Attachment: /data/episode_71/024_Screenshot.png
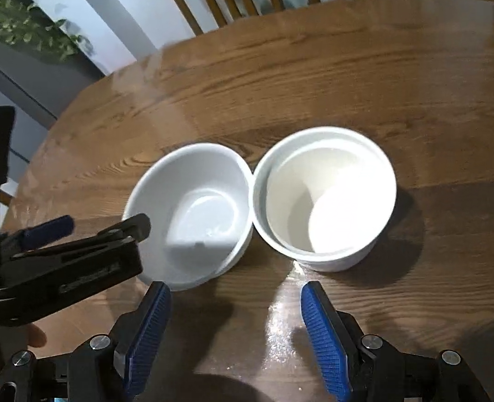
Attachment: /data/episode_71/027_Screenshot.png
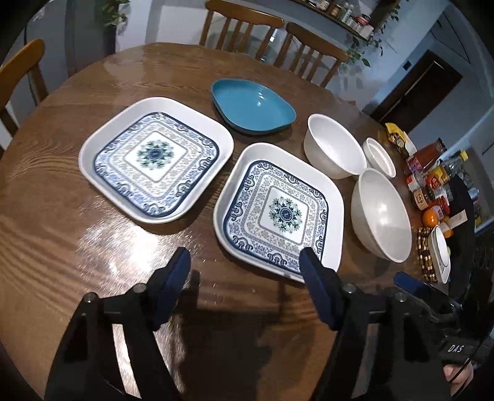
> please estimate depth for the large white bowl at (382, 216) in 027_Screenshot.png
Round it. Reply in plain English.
Depth: 10 in.
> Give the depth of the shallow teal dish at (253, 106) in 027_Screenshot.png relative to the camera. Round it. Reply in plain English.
I'd estimate 11 in.
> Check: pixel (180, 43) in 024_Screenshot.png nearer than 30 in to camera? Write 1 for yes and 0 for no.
1
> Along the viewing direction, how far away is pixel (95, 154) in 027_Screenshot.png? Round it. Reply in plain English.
Around 6 in.
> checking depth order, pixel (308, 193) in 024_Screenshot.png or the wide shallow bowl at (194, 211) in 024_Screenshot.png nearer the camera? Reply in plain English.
That's pixel (308, 193) in 024_Screenshot.png.
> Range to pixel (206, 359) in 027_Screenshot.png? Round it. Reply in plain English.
Around 5 in.
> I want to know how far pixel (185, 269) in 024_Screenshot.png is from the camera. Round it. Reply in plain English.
It's 9 in away.
